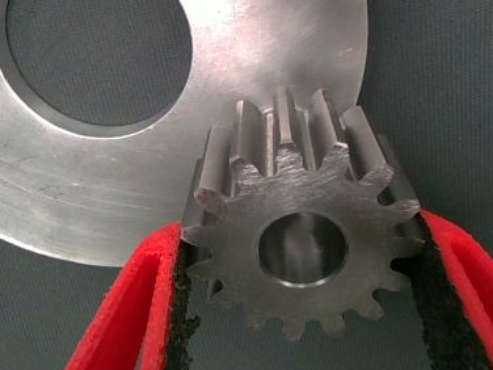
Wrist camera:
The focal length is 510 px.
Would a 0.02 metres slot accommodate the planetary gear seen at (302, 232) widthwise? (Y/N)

N

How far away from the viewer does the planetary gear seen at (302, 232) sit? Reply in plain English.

The camera is separated from the planetary gear seen at (302, 232) by 9.2 centimetres.

